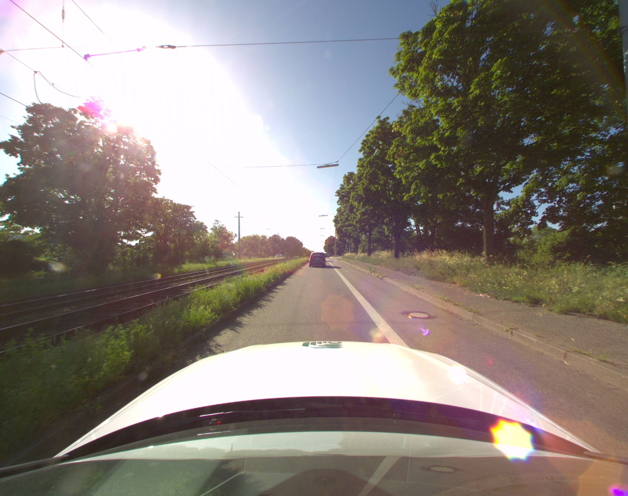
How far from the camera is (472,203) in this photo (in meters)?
9.70

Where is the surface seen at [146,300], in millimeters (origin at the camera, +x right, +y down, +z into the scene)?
(-5487, 1700, 8072)

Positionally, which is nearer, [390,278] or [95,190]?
[390,278]

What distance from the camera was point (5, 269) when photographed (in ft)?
62.9

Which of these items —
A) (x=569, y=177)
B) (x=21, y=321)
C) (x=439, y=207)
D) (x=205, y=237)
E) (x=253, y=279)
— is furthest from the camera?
(x=205, y=237)

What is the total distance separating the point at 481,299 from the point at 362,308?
10.9 ft

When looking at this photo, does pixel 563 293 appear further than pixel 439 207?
No

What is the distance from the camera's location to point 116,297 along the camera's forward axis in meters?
8.04

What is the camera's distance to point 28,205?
15.7m

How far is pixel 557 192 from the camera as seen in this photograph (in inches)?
457

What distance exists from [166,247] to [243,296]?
122 feet

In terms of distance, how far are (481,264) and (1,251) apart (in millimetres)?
32242

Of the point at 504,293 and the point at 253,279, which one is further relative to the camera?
the point at 253,279

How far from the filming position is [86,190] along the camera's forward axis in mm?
16490

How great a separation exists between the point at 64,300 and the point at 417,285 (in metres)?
12.7

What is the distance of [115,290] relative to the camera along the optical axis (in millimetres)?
10672

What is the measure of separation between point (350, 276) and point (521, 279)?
27.2 feet

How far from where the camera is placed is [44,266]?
2200cm

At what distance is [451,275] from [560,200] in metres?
7.35

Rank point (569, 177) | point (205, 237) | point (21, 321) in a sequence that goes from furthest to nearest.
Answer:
1. point (205, 237)
2. point (569, 177)
3. point (21, 321)

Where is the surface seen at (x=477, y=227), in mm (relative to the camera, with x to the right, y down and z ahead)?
(17423, -2107, 25413)

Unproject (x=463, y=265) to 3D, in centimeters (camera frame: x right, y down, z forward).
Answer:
(654, 77, 1045)

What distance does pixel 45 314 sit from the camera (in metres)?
5.94
